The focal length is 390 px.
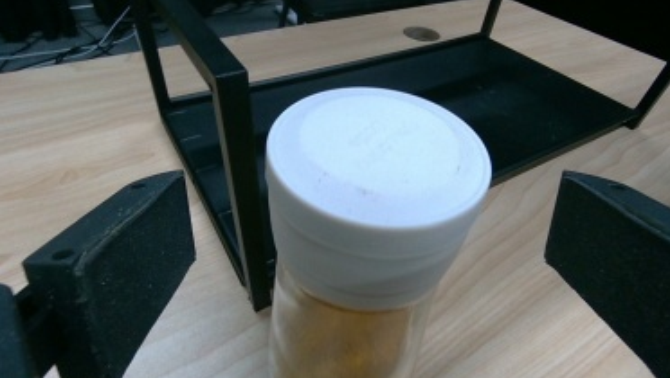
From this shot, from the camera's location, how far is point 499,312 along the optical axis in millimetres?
220

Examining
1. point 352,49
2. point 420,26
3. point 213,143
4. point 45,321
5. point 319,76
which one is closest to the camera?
point 45,321

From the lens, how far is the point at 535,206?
0.29 metres

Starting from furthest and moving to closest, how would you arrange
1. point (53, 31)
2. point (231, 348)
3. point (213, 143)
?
point (53, 31) → point (213, 143) → point (231, 348)

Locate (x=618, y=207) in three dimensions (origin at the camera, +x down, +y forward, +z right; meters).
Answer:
(0.004, 0.076, 0.056)

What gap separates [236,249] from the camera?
224mm

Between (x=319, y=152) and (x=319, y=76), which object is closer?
(x=319, y=152)

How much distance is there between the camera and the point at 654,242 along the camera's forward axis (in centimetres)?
6.8

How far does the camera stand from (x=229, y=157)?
0.13 metres

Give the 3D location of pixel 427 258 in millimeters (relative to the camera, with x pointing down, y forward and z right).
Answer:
(16, 89, 21)

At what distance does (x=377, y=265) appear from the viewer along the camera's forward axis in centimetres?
8.7

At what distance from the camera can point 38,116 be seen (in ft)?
1.07

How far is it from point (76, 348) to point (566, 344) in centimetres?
22.8

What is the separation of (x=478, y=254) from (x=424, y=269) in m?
0.17

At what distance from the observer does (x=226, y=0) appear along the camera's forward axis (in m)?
2.14

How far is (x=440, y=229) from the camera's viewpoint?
8.3 centimetres

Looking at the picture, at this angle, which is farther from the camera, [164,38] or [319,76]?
[164,38]

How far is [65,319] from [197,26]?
0.11m

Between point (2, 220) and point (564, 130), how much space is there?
1.392 ft

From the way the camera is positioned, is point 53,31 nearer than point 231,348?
No

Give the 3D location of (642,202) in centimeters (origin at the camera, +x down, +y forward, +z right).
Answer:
(0.3, 7.7, 6.1)
